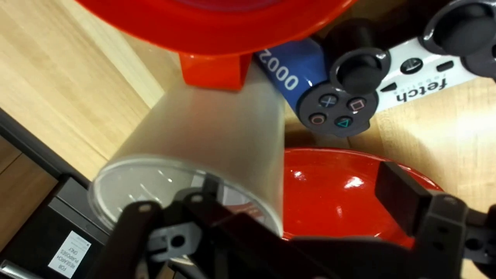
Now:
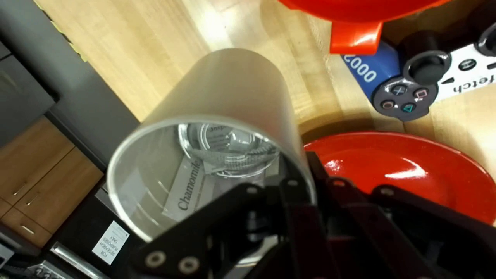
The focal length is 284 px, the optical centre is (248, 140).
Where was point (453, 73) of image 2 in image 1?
[394, 77]
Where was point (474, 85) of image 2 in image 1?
[422, 92]
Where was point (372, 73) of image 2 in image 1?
[294, 79]
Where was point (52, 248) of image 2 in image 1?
[0, 268]
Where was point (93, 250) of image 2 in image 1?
[49, 265]
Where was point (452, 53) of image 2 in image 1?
[390, 51]
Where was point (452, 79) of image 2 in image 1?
[394, 84]
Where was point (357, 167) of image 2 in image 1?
[299, 185]
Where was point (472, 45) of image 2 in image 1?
[415, 39]
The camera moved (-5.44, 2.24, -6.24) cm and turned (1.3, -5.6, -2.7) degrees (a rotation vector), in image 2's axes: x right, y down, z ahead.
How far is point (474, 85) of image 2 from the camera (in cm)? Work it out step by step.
Same point in image 1: (422, 92)
Lens distortion: small
With the camera's turn undone = (422, 92) rotated by (-1.3, 5.6, 2.7) degrees = (464, 105)
Parallax in y = 105 − 85 = 20 px
Pixels from centre = 105 − 140 = -35 px
Depth = (focal length × move down − pixels from centre × move ahead) / parallax = (284 × 2.24 − (-35) × (-6.24)) / 20 = (636.16 − 218.4) / 20 = 417.76 / 20 = 20.9 cm
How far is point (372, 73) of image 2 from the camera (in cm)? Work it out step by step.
Same point in image 1: (294, 79)
Lens distortion: small
With the camera's turn undone = (294, 79) rotated by (-1.3, 5.6, 2.7) degrees = (325, 87)
Parallax in x = 325 − 372 = -47 px
Pixels from centre = 325 − 248 = 77 px
Depth = (focal length × move right − pixels from centre × move ahead) / parallax = (284 × (-5.44) − 77 × (-6.24)) / (-47) = (-1544.96 − (-480.48)) / (-47) = -1064.48 / (-47) = 22.6 cm
